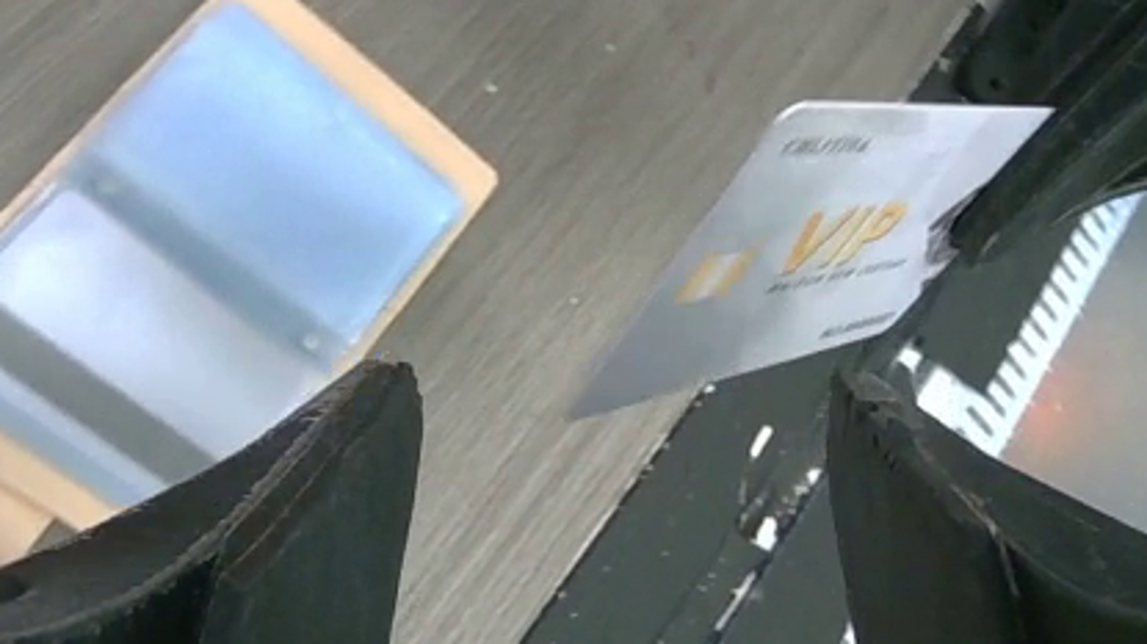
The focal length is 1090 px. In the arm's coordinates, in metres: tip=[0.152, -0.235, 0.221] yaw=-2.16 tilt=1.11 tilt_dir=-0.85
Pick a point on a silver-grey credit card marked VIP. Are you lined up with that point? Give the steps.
Silver-grey credit card marked VIP: pixel (822, 252)
Where the gripper would land if lowered vertically: (619, 379)
Gap right in the image ≈ 0.025 m
Gap up in the image ≈ 0.018 m
Image right, in the arm's axes = (cos(yaw), sin(yaw)) = (cos(-2.16), sin(-2.16)) = (-0.556, -0.831)
Image up, in the arm's axes = (-sin(yaw), cos(yaw)) = (0.831, -0.556)
Move = gap right * image right + gap up * image up = 0.025 * (-0.556, -0.831) + 0.018 * (0.831, -0.556) = (0.001, -0.031) m
Goal = tip + move = (0.152, -0.235) + (0.001, -0.031) = (0.153, -0.266) m
Length of the move = sqrt(0.001^2 + (-0.031)^2) = 0.031 m
Lined up (within 0.02 m)? 0.031 >= 0.02, so no
